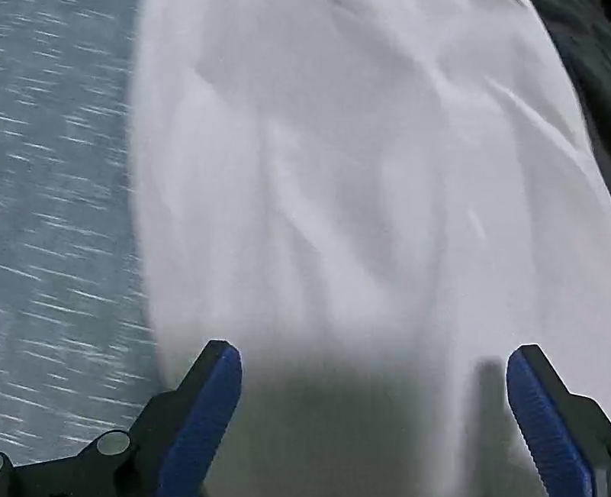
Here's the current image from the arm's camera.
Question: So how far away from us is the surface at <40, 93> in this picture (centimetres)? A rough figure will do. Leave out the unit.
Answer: 18

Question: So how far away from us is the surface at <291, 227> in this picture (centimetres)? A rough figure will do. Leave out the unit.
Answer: 17

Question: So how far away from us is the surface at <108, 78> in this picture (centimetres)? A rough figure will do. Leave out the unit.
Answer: 19

